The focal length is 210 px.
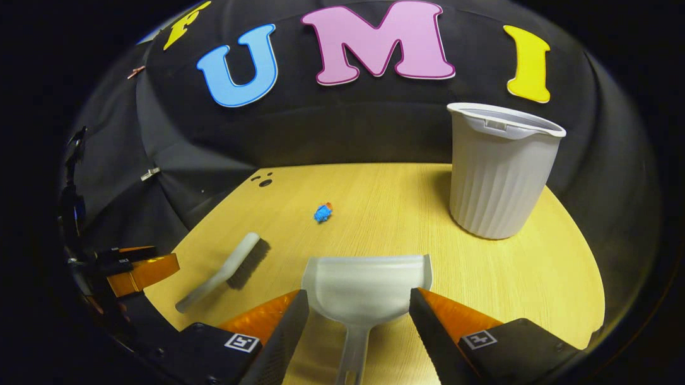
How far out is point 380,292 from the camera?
25.8cm

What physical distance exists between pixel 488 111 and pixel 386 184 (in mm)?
344

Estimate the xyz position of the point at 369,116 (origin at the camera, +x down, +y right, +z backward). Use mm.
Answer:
(-254, 77, -553)

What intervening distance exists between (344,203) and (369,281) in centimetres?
24.2

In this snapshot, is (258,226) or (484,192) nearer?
(484,192)

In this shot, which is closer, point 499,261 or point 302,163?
point 499,261

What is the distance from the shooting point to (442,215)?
387 millimetres

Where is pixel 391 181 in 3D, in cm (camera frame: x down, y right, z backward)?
(-3.4, 13.3, -53.9)

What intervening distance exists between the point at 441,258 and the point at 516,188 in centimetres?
18.3

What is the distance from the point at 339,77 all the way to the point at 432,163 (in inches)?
16.44

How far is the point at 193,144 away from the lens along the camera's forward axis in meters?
0.643

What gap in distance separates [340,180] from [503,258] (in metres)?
0.476

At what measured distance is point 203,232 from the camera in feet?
1.571

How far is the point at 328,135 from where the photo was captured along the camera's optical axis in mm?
622

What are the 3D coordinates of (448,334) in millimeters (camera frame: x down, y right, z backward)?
(81, 52, -66)

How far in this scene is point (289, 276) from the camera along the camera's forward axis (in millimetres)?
314

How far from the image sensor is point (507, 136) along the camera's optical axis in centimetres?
18.2

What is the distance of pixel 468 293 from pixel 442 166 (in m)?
0.468

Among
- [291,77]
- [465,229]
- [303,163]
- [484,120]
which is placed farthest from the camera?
[303,163]

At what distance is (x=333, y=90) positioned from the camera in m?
0.514

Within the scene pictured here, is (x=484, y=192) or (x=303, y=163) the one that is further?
(x=303, y=163)

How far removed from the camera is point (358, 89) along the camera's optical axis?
49.9 centimetres

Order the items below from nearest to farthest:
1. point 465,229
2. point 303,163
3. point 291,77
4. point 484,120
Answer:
point 484,120, point 465,229, point 291,77, point 303,163
